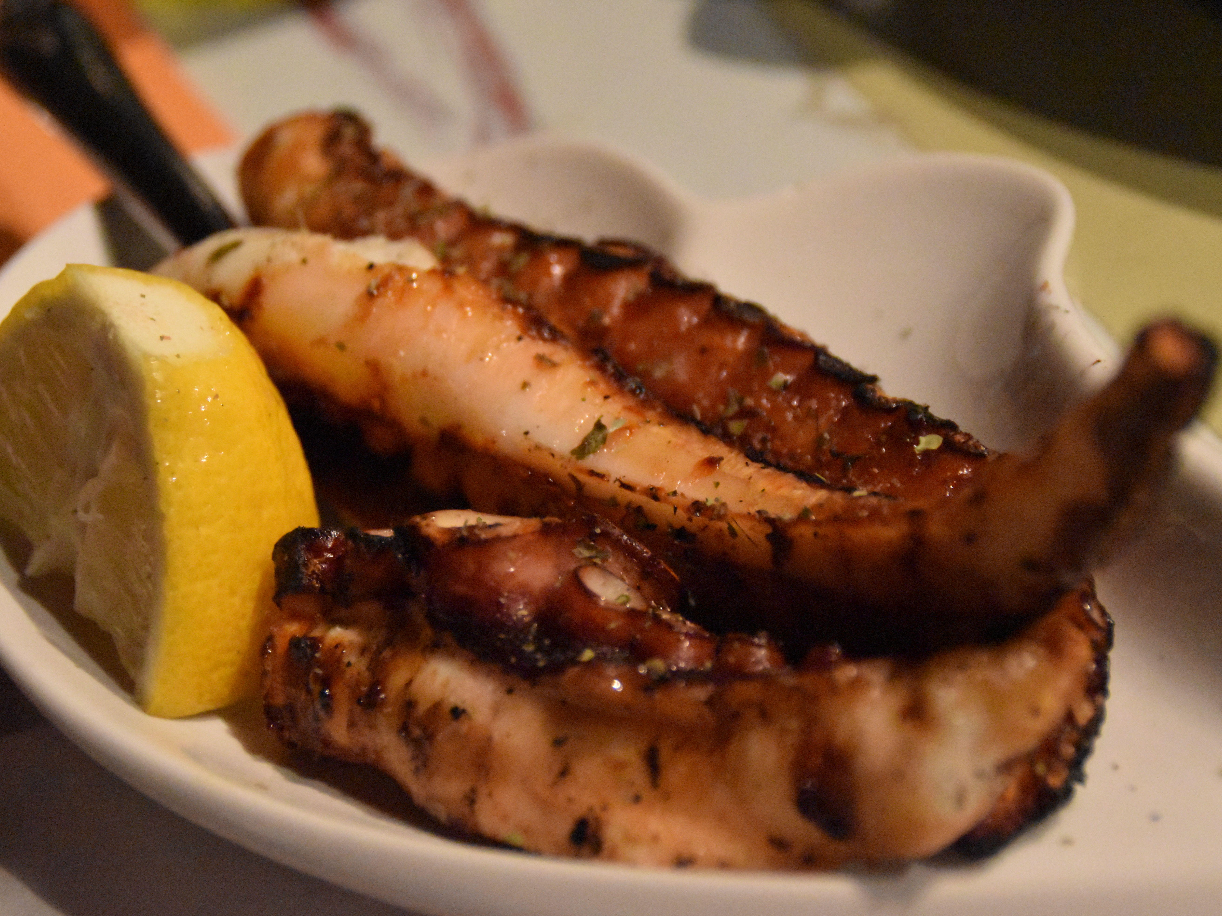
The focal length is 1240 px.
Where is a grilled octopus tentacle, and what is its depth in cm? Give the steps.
Location: (680, 473)
Edges: (168, 273), (1091, 557)
Size in pixels = sqrt((1091 - 168)**2 + (557 - 273)**2) = 966 px
True size ~ 11.1 cm
Distance = focal length * true size / size in pixels = 1240 * 11.1 / 966 = 14.2 cm
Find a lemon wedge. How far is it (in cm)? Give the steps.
Location: (142, 471)
Edges: (58, 278), (234, 697)
Size in pixels = sqrt((234 - 58)**2 + (697 - 278)**2) = 454 px
True size ~ 5.4 cm
Distance = focal length * true size / size in pixels = 1240 * 5.4 / 454 = 14.7 cm
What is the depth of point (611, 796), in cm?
12.5
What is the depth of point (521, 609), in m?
0.131
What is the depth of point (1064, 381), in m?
0.168
